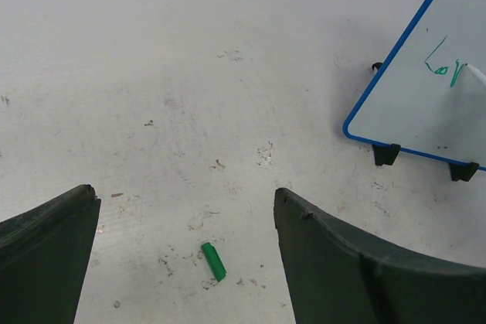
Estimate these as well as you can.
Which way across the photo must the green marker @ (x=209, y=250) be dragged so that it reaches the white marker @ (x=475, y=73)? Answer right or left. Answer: Right
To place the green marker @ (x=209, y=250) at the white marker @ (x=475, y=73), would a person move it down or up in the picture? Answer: Up
